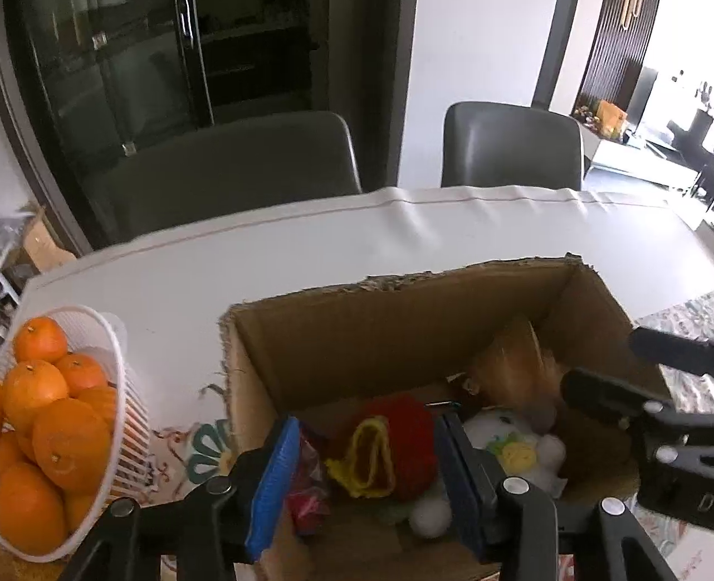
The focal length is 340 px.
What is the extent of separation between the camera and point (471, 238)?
0.440 metres

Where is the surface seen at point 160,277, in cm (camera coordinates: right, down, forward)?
(-25.2, -2.4, 38.9)

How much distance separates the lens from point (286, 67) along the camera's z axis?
2.406 metres

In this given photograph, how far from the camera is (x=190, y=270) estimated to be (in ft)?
1.300

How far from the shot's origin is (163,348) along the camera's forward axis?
32.2 cm

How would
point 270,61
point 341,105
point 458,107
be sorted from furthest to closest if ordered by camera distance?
point 270,61 > point 341,105 > point 458,107

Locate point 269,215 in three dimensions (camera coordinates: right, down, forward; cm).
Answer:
(-12.2, -10.6, 46.1)

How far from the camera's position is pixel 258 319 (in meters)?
0.172

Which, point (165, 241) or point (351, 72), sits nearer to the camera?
point (165, 241)

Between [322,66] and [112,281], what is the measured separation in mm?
1267

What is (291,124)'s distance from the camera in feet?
1.417

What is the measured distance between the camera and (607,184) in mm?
2115

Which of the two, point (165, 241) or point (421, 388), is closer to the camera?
point (421, 388)

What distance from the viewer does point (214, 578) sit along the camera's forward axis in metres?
0.042

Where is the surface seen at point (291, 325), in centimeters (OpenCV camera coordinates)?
(-3.5, 1.8, 18.2)

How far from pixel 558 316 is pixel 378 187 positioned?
4.860 ft

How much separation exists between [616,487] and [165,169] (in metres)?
0.590

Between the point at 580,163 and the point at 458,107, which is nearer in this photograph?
the point at 458,107

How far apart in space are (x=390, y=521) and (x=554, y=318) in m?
0.200

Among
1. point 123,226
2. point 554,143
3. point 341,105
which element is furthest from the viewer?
point 341,105

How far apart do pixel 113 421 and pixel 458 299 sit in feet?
0.857

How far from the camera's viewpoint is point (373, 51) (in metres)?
1.178

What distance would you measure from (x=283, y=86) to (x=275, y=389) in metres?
3.011
